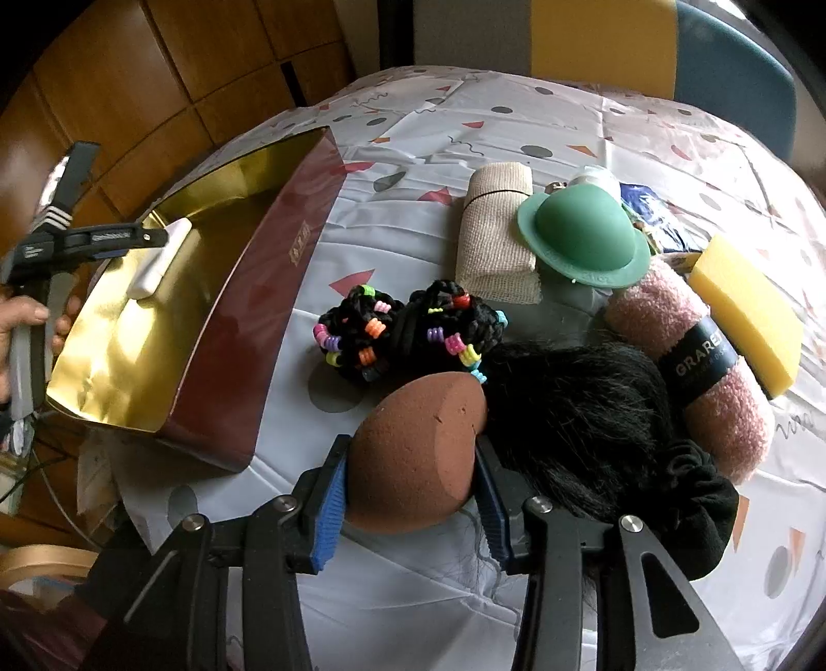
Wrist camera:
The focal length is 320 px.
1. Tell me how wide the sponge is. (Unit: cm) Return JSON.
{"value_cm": 4}
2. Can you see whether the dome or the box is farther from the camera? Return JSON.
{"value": "box"}
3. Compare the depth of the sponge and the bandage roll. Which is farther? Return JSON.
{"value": "bandage roll"}
